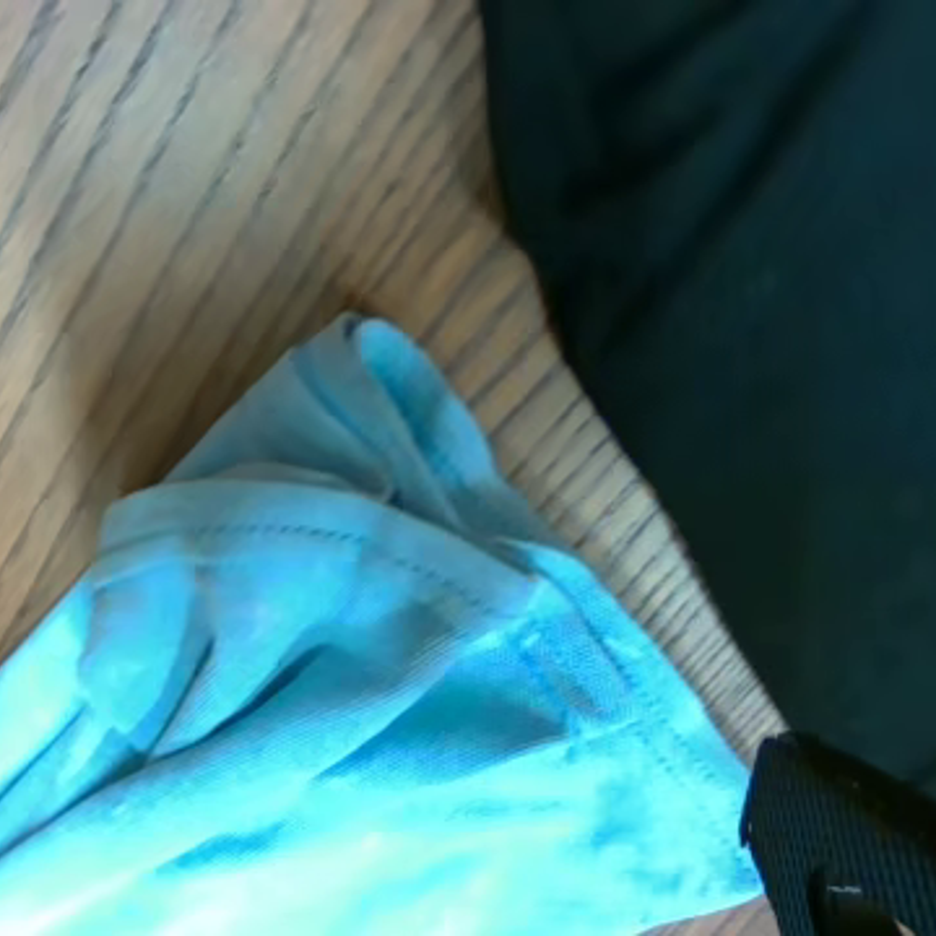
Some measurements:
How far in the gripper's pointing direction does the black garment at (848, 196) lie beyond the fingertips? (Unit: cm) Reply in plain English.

The axial distance from the jaws to the black garment at (848, 196) is 10.2 cm.

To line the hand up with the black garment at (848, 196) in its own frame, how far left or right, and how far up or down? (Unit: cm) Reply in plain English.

To line the gripper up with the black garment at (848, 196) in its own frame, it should move 9.7 cm to the right and 5.1 cm up.

